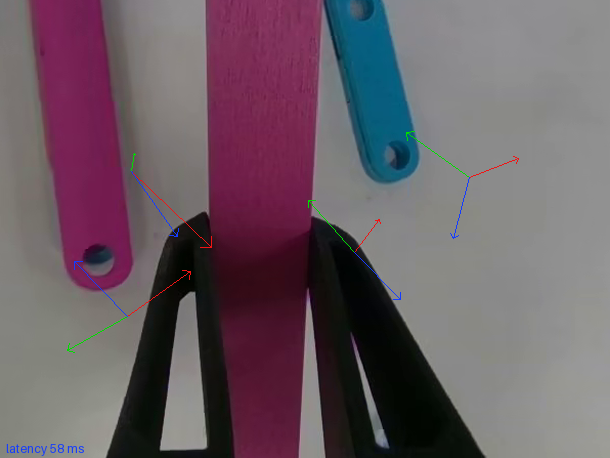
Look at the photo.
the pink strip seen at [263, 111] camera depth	110 millimeters
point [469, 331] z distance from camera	250 millimeters
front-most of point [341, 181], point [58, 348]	point [58, 348]
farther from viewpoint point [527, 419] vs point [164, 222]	point [527, 419]
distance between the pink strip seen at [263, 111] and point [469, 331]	165 millimeters
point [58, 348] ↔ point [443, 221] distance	141 millimeters
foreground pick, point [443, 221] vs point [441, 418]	point [441, 418]
